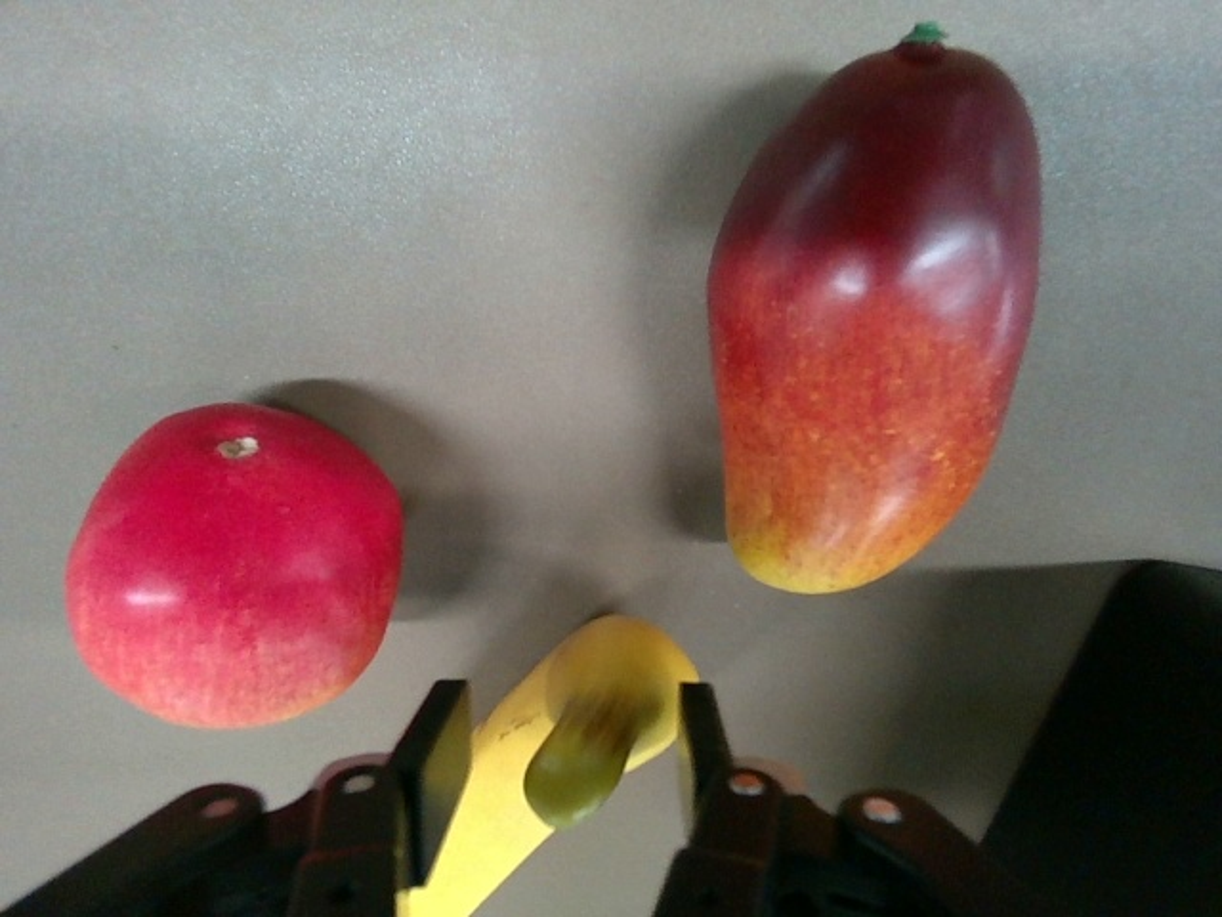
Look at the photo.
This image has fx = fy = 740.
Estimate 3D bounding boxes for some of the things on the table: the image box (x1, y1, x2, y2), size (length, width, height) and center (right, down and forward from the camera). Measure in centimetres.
- red apple: [708, 27, 1041, 592], [11.3, 6.0, 5.6], [5.3, -2.8, 16.7] cm
- red apple: [67, 403, 403, 728], [6.4, 6.1, 7.3], [-8.3, 2.0, 18.5] cm

